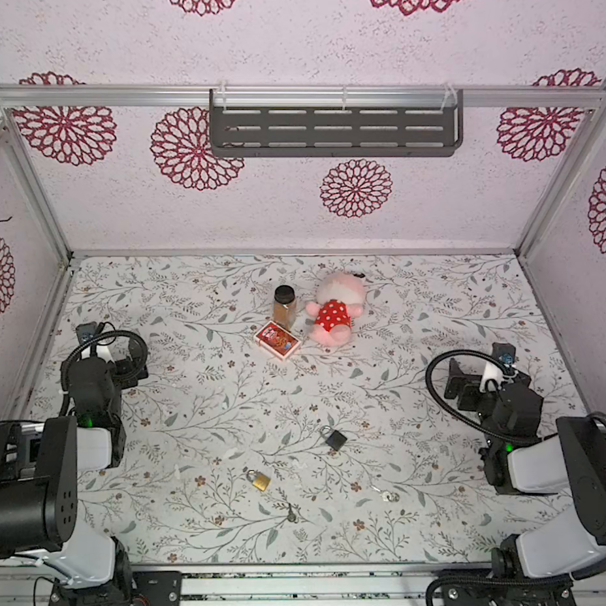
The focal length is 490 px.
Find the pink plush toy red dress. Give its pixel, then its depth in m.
(341, 298), 1.063 m
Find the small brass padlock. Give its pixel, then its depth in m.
(260, 480), 0.862 m
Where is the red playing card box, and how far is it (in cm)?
(275, 336), 105.1 cm
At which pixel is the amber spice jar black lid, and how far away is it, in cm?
(284, 304), 102.2 cm
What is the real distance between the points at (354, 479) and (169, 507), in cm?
33.0
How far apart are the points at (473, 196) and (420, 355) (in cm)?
42.0
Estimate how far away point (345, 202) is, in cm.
118.2
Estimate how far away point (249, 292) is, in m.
1.157
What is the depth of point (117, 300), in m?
1.144
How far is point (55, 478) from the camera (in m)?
0.471
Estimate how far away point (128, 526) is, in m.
0.826
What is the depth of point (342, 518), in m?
0.835
